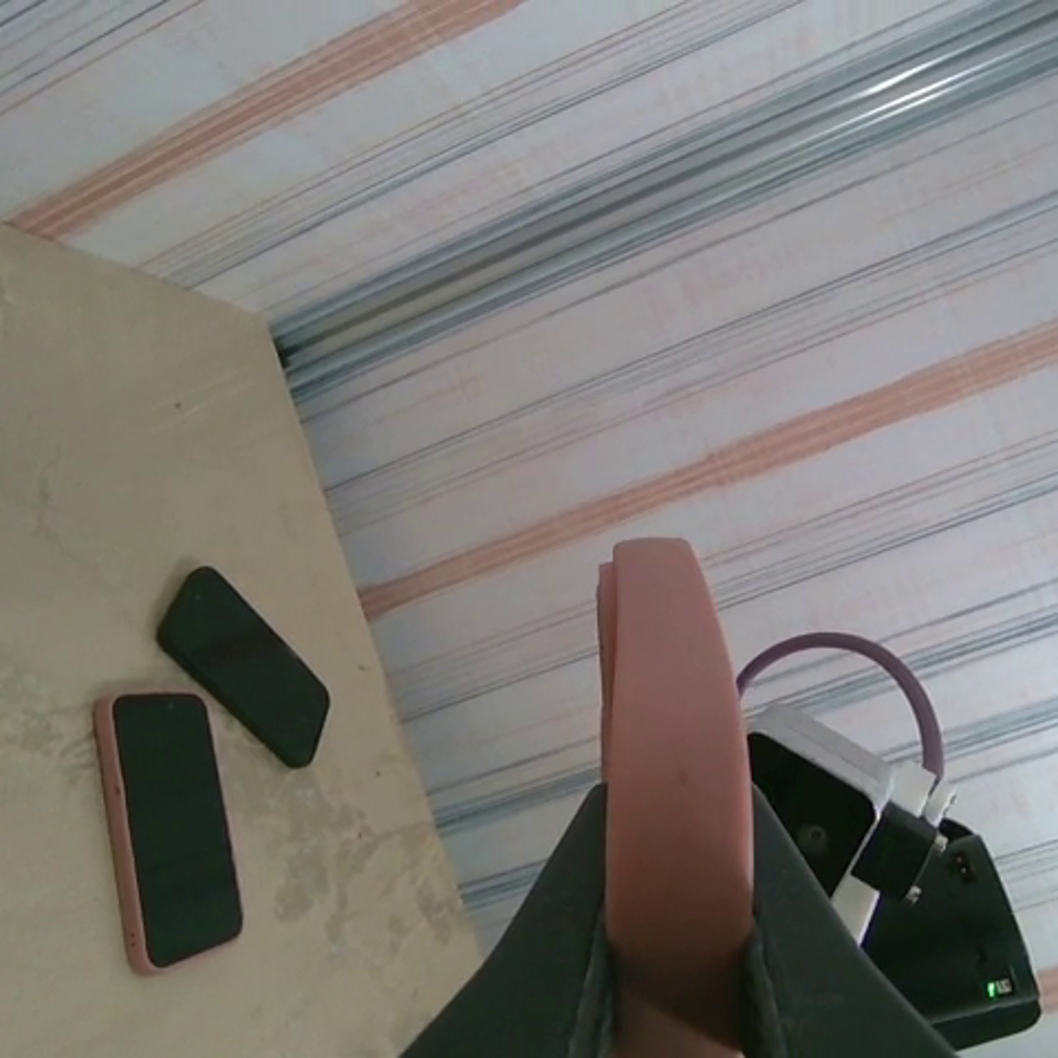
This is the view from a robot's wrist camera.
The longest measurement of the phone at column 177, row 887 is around 145 mm.
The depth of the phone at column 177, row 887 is 465 mm.
